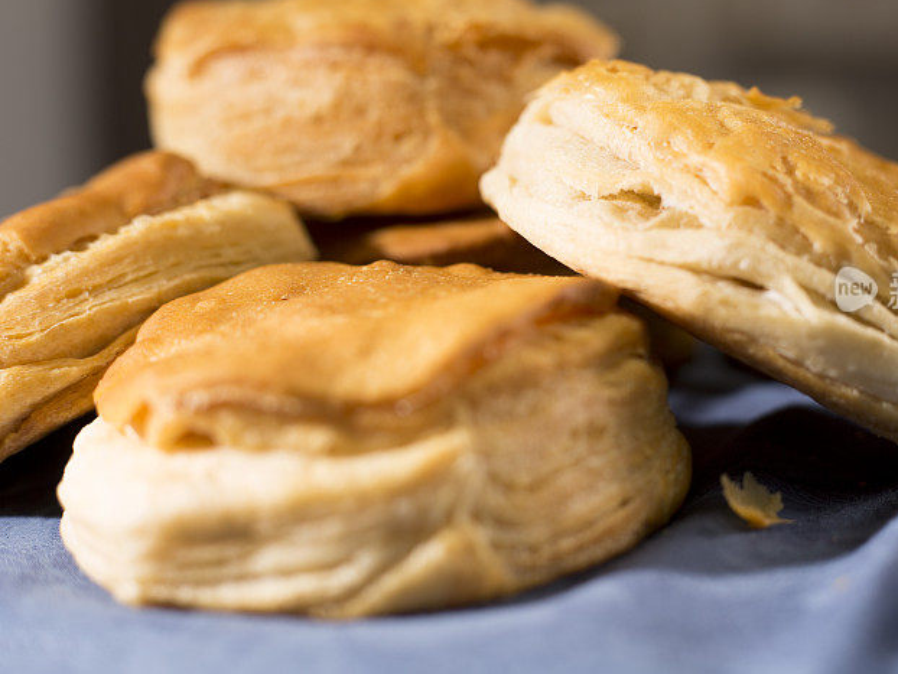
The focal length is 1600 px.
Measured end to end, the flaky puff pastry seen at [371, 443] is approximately 6.7 centimeters.
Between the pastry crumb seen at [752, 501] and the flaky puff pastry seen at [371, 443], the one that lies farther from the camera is the pastry crumb.
